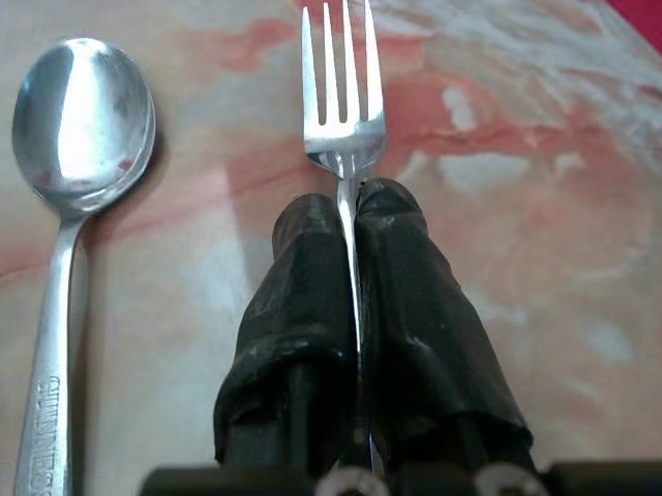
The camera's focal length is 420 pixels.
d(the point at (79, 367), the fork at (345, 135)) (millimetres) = 97
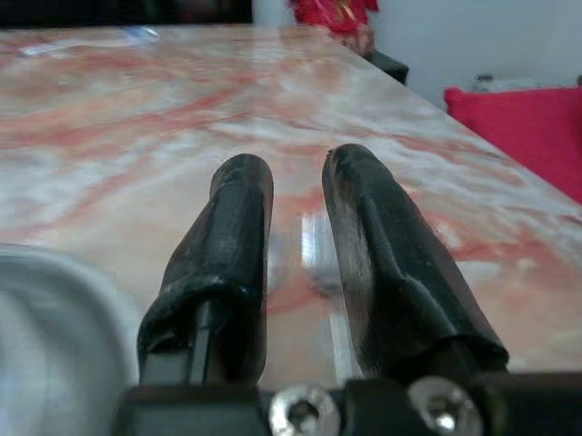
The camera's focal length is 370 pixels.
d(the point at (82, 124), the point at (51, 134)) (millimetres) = 32
